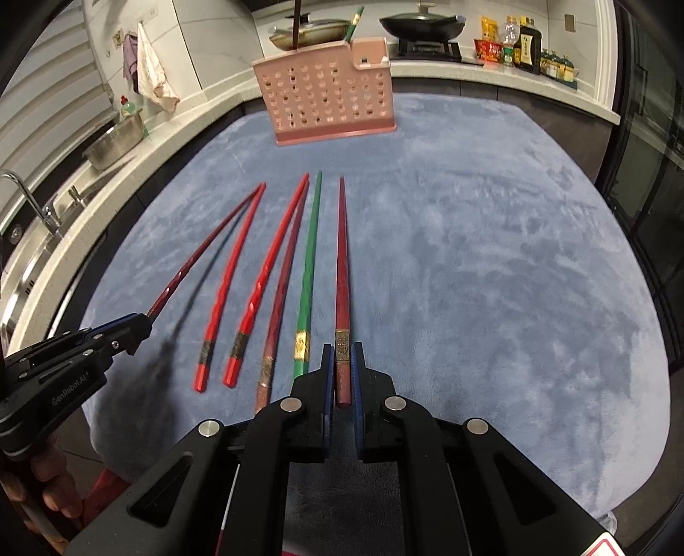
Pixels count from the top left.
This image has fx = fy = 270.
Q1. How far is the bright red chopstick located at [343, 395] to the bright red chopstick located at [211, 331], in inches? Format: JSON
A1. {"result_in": 4.9}

